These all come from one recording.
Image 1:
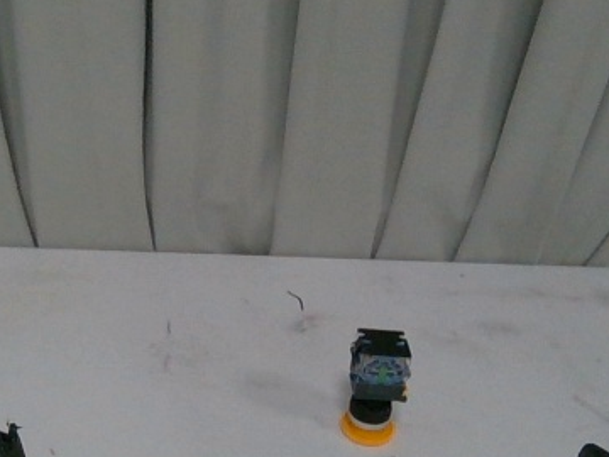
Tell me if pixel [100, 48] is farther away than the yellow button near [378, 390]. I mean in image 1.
yes
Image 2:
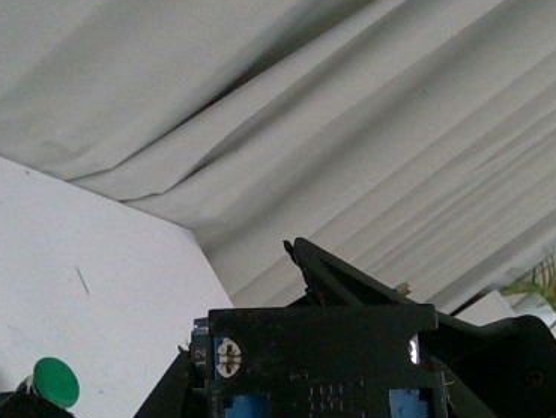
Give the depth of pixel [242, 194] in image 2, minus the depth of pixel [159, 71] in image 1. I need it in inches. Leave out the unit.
16.0
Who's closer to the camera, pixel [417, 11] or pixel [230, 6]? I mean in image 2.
pixel [230, 6]
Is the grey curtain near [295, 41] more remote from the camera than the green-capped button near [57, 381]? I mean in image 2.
yes
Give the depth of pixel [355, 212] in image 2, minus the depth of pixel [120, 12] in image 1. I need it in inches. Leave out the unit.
25.9
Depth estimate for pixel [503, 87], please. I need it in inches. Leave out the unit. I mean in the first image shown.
24.9
